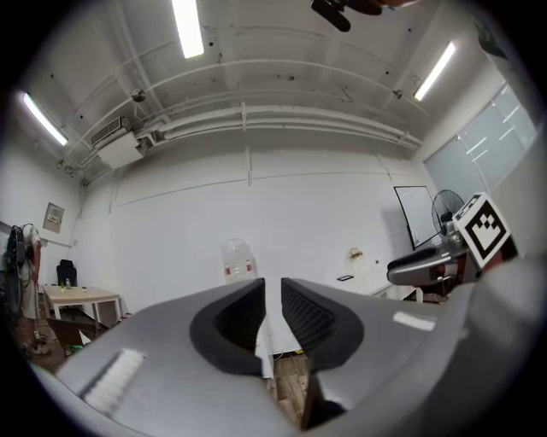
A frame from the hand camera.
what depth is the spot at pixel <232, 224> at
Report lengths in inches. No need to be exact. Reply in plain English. The distance from the camera to the spot at pixel <232, 224> is 55 in.
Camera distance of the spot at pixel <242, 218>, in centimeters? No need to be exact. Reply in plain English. From where the picture was taken, the spot at pixel <242, 218> is about 142 cm away.
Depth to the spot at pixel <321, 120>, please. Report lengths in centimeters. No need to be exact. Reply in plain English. The distance from the camera to the spot at pixel <321, 120> is 148 cm.
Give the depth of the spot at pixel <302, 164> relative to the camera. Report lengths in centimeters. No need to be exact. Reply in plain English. From the viewpoint of this photo, the spot at pixel <302, 164> is 174 cm away.
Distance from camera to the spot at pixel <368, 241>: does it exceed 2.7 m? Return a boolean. false
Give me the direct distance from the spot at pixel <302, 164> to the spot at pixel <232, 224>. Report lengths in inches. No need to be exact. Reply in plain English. The spot at pixel <302, 164> and the spot at pixel <232, 224> are 49 in apart.
